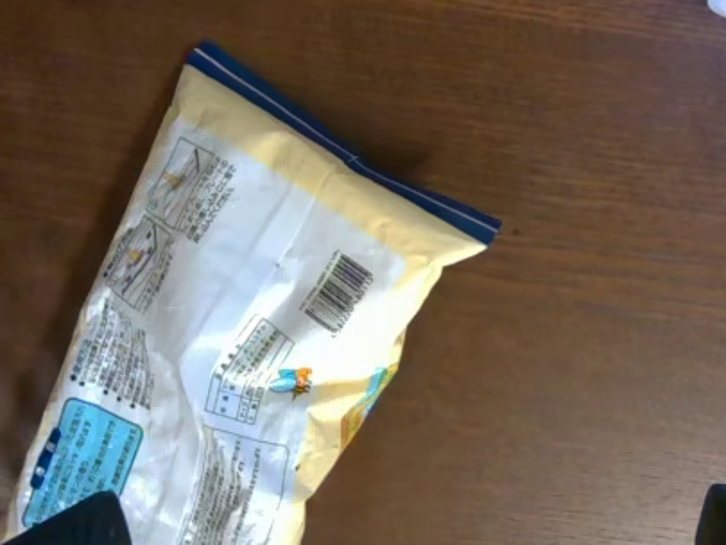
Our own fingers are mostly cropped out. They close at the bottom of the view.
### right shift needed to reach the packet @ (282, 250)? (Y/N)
N

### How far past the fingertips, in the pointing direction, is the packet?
4.9 inches from the fingertips.

